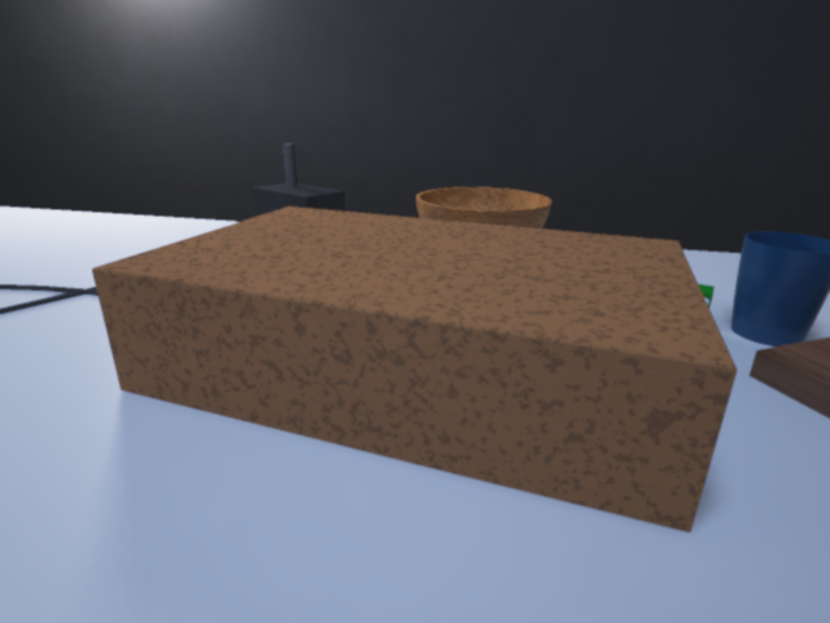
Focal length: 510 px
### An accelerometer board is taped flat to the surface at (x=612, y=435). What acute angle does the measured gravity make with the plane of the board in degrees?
approximately 0°

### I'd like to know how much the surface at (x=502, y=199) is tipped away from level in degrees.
approximately 79°

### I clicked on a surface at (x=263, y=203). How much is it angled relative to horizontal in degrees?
approximately 90°

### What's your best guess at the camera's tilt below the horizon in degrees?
approximately 22°

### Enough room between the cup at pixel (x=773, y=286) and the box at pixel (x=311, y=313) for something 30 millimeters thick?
yes

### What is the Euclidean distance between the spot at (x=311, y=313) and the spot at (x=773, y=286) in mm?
approximately 263 millimeters

